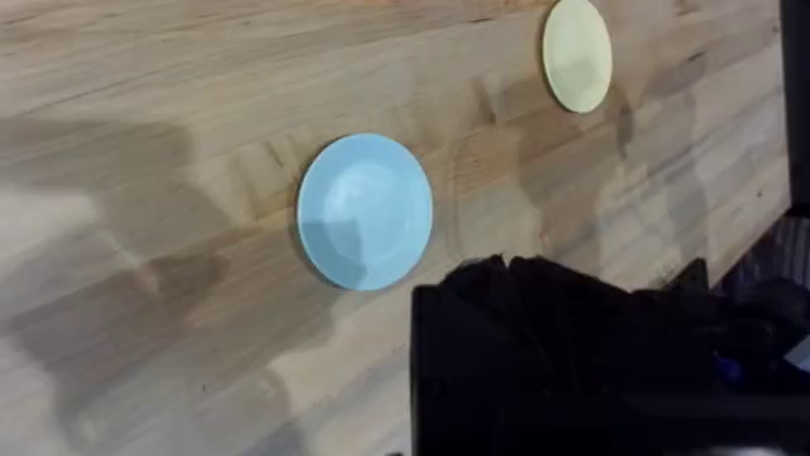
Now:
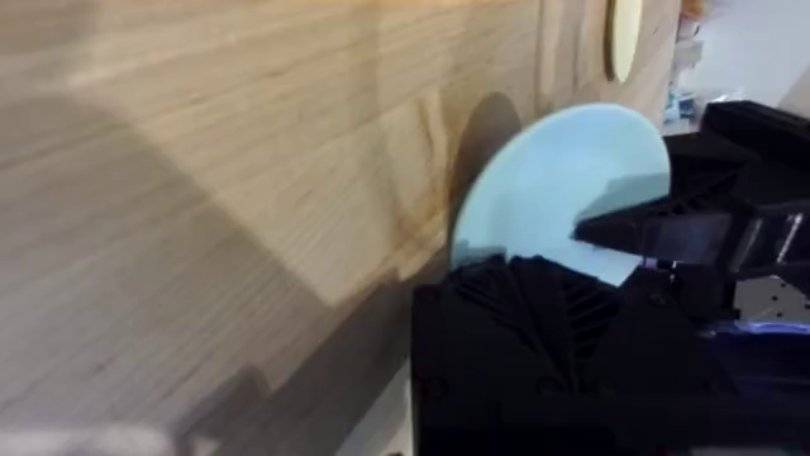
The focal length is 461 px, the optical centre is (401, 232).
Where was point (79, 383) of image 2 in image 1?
[73, 240]
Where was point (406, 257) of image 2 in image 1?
[267, 226]
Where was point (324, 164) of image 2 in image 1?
[190, 173]
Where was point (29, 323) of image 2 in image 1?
[57, 217]
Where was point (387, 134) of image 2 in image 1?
[238, 160]
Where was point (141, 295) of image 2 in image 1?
[96, 215]
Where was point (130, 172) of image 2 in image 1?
[91, 173]
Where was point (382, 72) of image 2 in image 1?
[229, 131]
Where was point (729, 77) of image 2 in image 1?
out of view
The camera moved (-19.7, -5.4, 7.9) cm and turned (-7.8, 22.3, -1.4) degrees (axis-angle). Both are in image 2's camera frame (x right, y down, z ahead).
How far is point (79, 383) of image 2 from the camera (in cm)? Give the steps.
Same point in image 1: (73, 240)
Lens distortion: small
Corrected for the turn = (73, 240) rotated by (7.8, -22.3, 1.4) degrees = (-336, 148)
Disparity in x = -336 - 79 = -415 px
Pixels from centre = -336 - 401 = -737 px
Depth = (focal length * move right - pixels from centre * move ahead) / disparity = (461 * (-19.7) - (-737) * 7.9) / (-415) = (-9081.7 - (-5822.3)) / (-415) = -3259.4 / (-415) = 7.9 cm
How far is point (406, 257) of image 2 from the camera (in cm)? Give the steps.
Same point in image 1: (267, 226)
Lens distortion: small
Corrected for the turn = (267, 226) rotated by (7.8, -22.3, 1.4) degrees = (31, 146)
Disparity in x = 31 - 406 = -375 px
Pixels from centre = 31 - 401 = -370 px
Depth = (focal length * move right - pixels from centre * move ahead) / disparity = (461 * (-19.7) - (-370) * 7.9) / (-375) = (-9081.7 - (-2923)) / (-375) = -6158.7 / (-375) = 16.4 cm
